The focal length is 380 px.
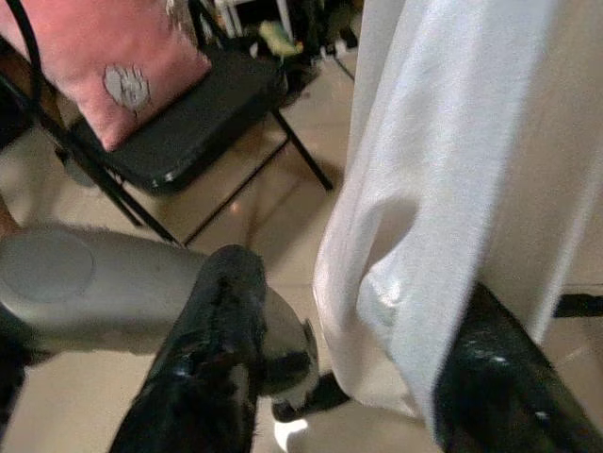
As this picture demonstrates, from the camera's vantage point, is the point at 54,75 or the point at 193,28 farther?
the point at 193,28

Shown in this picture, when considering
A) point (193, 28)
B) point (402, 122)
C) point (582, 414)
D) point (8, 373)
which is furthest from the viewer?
point (193, 28)

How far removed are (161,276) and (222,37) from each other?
75.9 centimetres

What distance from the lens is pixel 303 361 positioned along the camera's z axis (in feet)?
1.610

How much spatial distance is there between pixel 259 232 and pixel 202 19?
57.2cm

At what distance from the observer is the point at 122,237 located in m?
0.300

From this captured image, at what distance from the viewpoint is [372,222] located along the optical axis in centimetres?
8.6

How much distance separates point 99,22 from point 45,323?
61.1 centimetres

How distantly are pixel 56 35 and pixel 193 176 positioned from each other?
32.2cm

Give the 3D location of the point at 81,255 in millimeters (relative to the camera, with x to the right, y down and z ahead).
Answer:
(-158, 23, 270)

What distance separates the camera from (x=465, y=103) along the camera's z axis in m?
0.064

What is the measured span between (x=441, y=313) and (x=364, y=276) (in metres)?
0.030

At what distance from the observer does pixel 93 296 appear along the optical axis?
0.863 ft

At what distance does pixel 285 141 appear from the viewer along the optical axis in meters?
1.004

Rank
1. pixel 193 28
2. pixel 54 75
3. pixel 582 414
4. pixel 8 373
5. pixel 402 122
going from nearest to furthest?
pixel 582 414
pixel 402 122
pixel 8 373
pixel 54 75
pixel 193 28

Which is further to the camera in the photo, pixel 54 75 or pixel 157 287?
pixel 54 75

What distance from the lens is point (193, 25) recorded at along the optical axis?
0.920 meters

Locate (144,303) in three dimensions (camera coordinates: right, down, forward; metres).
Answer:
(-0.118, 0.060, 0.282)

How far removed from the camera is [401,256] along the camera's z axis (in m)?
0.076

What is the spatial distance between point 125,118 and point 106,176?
0.153 m

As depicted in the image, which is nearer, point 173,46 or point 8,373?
point 8,373

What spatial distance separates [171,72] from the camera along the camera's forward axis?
759 millimetres

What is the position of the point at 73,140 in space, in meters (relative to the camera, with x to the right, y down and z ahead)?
(-0.481, -0.174, 0.793)
